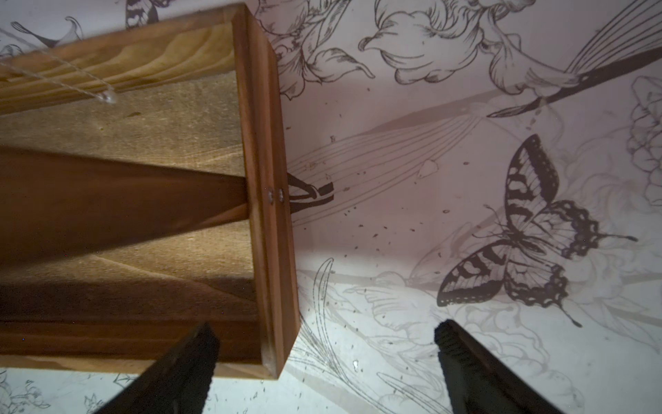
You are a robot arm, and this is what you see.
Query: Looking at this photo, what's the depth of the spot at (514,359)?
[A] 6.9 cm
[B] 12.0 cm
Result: [B]
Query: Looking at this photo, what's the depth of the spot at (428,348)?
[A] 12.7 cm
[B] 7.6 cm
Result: [A]
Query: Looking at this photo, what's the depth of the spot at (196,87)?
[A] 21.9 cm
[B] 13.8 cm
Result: [B]
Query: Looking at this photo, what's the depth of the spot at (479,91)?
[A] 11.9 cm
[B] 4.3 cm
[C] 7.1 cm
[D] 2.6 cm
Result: [A]
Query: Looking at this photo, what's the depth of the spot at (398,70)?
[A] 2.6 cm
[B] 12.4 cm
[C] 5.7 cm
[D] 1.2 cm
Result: [B]
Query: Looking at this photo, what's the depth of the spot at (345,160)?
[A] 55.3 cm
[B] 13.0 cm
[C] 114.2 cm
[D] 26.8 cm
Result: [B]
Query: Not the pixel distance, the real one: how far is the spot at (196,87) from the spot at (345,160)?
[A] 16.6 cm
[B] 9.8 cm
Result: [B]
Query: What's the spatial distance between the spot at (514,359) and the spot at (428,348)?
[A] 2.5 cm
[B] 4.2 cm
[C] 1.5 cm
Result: [B]
